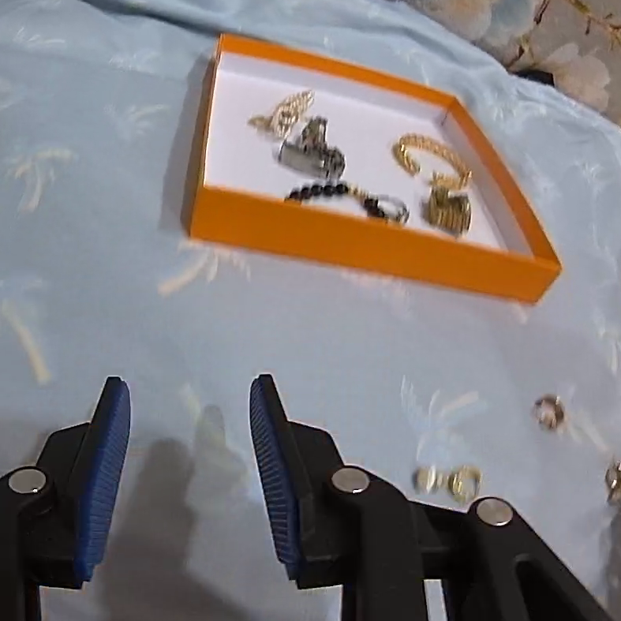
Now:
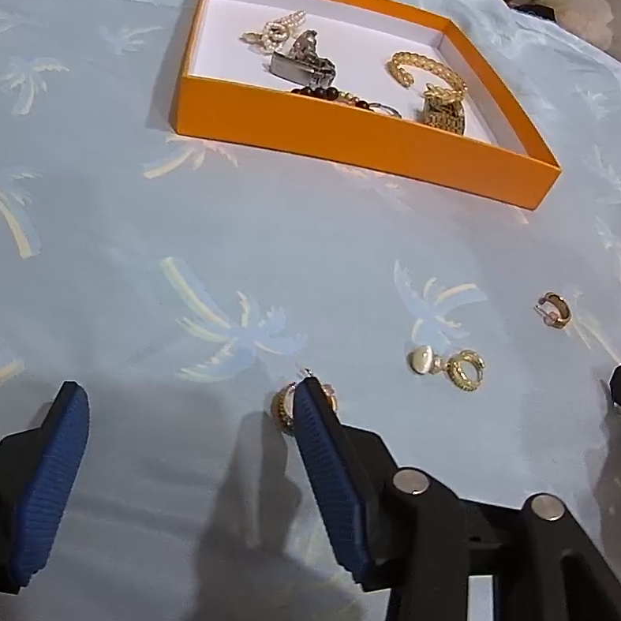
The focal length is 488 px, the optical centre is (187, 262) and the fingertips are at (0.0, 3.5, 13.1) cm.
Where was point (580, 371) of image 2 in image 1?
[572, 471]
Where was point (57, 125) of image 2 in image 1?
[66, 225]
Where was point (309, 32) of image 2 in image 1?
[319, 119]
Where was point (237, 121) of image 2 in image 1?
[250, 230]
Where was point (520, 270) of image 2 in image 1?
[518, 373]
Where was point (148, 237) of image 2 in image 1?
[163, 362]
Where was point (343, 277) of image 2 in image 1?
[352, 397]
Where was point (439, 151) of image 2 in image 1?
[446, 257]
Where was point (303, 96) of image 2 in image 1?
[315, 204]
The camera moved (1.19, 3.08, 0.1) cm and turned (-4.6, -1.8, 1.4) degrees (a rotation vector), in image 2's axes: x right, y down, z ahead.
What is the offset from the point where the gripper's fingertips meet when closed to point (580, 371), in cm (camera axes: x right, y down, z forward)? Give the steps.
Same point in image 1: (572, 471)
Lens distortion: too large to triangulate
Depth by eye ≈ 15.4 cm
Right of the camera ≈ 16.8 cm
Down from the camera ≈ 4.7 cm
From the fingertips = (right, down, depth) - fingertips = (16.8, 4.7, 15.4) - (0.0, 3.5, 13.1) = (16.8, 1.2, 2.3) cm
Between the fingers? no
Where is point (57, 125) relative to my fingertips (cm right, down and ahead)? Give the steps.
Same point in image 1: (66, 225)
Lens distortion: too large to triangulate
Depth by eye ≈ 21.6 cm
Right of the camera ≈ -6.1 cm
Down from the camera ≈ -6.4 cm
From the fingertips = (right, down, depth) - fingertips = (-6.1, -6.4, 21.6) - (0.0, 3.5, 13.1) = (-6.1, -9.9, 8.5) cm
Between the fingers? no
